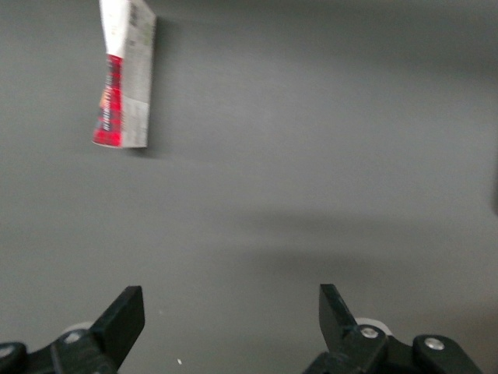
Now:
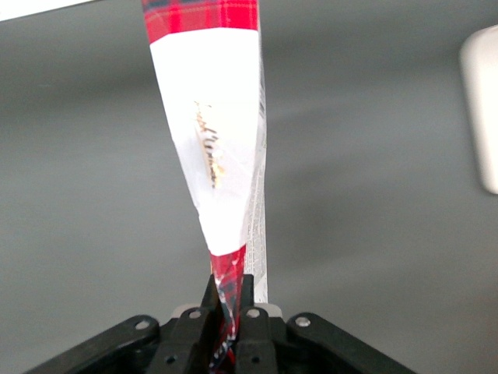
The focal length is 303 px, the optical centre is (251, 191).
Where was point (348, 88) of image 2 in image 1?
[394, 68]
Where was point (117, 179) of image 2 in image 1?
[161, 80]
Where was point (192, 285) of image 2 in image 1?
[191, 200]
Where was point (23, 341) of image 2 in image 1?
[31, 196]
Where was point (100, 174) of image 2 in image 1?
[148, 70]
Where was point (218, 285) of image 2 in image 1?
moved
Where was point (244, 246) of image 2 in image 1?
moved
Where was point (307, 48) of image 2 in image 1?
[369, 19]
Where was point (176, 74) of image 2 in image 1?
out of view
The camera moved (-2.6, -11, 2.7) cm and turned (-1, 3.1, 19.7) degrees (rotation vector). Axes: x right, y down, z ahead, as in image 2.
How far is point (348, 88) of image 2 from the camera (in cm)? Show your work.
In image 1: (394, 68)
Lens distortion: small
Corrected for the turn = (394, 68) rotated by (1, -3.1, -19.7) degrees = (326, 26)
Shift in y = 26 - 88 = -62 px
Pixels from centre = 26 - 191 = -165 px
Depth = (focal length * move down - pixels from centre * move ahead) / shift = (303 * (-11) - (-165) * 2.7) / (-62) = (-3333 - (-445.5)) / (-62) = -2887.5 / (-62) = 46.6 cm
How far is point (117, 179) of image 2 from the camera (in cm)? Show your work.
In image 1: (161, 80)
Lens distortion: small
Corrected for the turn = (161, 80) rotated by (1, -3.1, -19.7) degrees = (108, 112)
Shift in y = 112 - 179 = -67 px
Pixels from centre = 112 - 191 = -79 px
Depth = (focal length * move down - pixels from centre * move ahead) / shift = (303 * (-11) - (-79) * 2.7) / (-67) = (-3333 - (-213.3)) / (-67) = -3119.7 / (-67) = 46.6 cm
